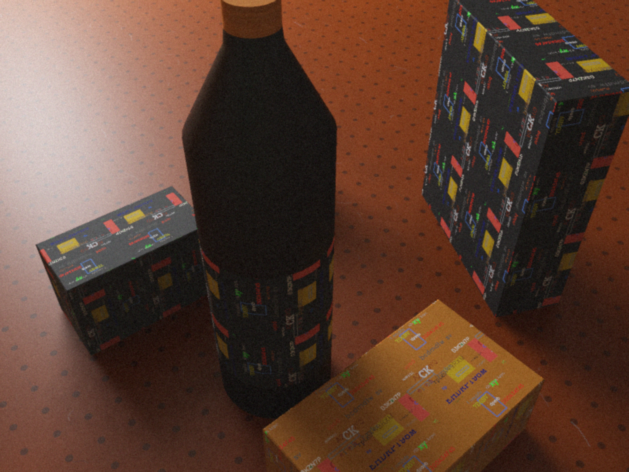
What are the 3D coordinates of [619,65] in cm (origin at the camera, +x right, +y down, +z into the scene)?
(41.2, -23.0, 89.6)

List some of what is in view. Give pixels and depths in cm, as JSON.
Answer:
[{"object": "bottle", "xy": [264, 212], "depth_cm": 36.2}, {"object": "box", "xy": [126, 268], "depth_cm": 51.7}]

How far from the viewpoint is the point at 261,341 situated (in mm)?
440

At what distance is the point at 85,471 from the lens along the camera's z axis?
1.554 ft

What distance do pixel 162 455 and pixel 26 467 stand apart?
9.6 centimetres

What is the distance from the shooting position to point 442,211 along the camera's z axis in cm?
65.0

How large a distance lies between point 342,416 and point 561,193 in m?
0.23

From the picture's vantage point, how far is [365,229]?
65.9cm

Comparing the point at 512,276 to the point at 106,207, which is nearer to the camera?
the point at 512,276

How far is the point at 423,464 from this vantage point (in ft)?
1.34

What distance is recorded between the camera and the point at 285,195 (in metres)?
0.36

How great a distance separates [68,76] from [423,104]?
1.530 feet

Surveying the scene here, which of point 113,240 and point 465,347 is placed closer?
point 465,347

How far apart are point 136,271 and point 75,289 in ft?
0.16

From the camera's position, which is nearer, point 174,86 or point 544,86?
point 544,86

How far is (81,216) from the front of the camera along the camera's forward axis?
674 mm

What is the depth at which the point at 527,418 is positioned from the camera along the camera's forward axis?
1.594ft

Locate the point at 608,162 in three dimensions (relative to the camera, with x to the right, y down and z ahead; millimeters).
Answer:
(213, -53, 480)
